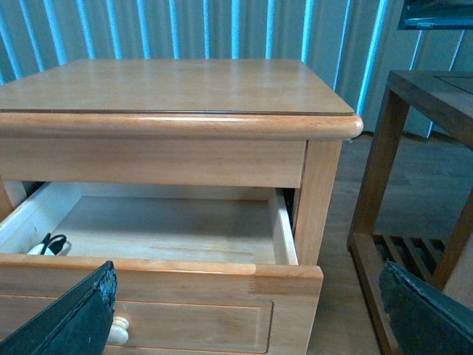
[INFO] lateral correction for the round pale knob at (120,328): 9.7 cm left
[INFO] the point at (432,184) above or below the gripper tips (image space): above
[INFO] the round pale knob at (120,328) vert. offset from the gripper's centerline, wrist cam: 18.4 cm down
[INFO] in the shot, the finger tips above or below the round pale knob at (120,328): above
